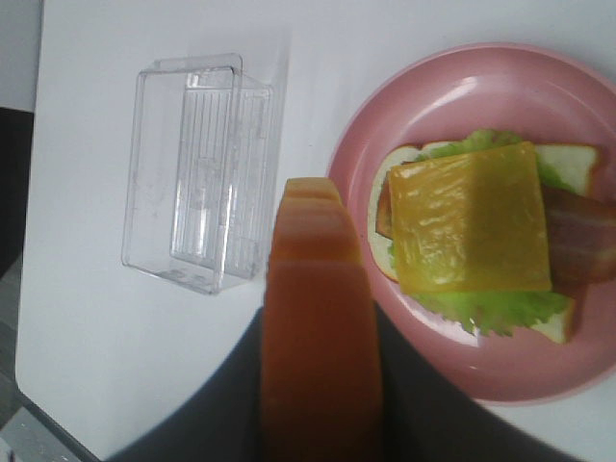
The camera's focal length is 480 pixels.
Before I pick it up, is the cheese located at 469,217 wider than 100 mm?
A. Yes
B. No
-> B. No
